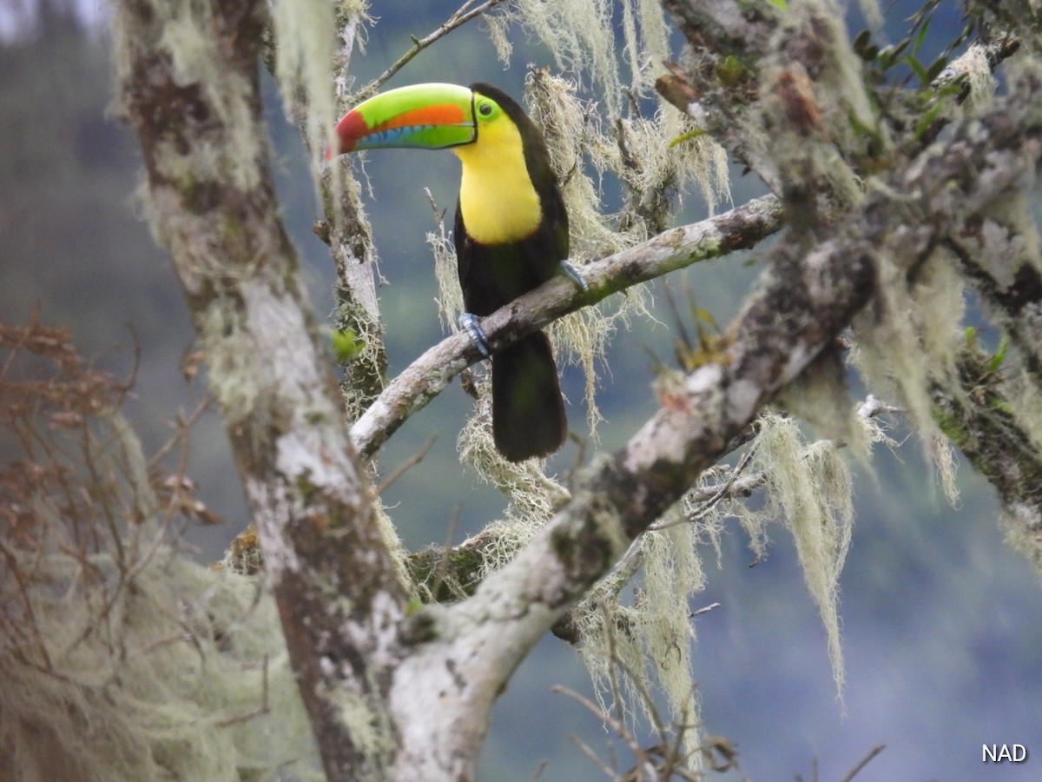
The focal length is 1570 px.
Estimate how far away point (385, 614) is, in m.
0.928
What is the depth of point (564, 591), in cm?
93.3
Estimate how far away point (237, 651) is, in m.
1.035
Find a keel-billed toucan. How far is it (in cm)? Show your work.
Pixel: (490, 234)
Opposite edges: (443, 87), (556, 449)
Apparent size = sqrt((556 - 443)**2 + (449 - 87)**2) = 379 px
Real size ~ 37.0 cm
Distance = focal length * real size / apparent size = 1570 * 37.0 / 379 = 153.3 cm
